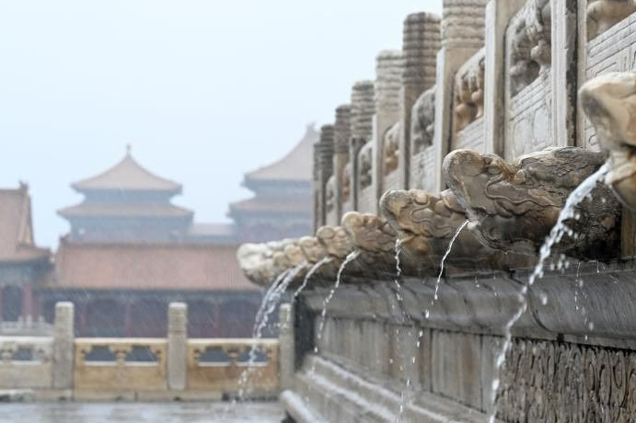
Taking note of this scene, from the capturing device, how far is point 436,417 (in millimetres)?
7897

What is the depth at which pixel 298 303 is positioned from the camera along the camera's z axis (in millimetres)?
18665

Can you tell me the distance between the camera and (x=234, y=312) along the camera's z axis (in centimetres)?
3780

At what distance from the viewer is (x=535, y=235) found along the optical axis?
461 cm

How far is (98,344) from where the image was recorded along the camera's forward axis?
70.2 feet

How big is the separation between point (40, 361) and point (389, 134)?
11.3 m

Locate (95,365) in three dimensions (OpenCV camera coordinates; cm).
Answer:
(-358, 248, 2180)

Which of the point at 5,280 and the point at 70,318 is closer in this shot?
the point at 70,318

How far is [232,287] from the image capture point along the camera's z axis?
37.1m

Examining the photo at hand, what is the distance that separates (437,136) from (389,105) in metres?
3.19

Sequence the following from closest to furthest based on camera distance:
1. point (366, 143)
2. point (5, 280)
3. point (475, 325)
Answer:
point (475, 325) < point (366, 143) < point (5, 280)

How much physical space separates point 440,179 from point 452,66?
0.80 metres

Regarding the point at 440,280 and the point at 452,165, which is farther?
the point at 440,280

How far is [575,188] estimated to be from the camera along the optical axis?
15.0ft

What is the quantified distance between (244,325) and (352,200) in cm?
2335

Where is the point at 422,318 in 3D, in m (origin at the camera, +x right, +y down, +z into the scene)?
(0.69, 0.71, 8.92)

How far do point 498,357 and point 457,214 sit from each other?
959mm

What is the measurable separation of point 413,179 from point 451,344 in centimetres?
301

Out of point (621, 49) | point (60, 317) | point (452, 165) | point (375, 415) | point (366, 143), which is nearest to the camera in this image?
point (452, 165)

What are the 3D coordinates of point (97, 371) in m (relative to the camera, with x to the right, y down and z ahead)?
(-3.55, 2.58, 21.79)

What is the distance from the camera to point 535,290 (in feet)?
18.7

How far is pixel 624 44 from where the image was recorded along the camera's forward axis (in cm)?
543
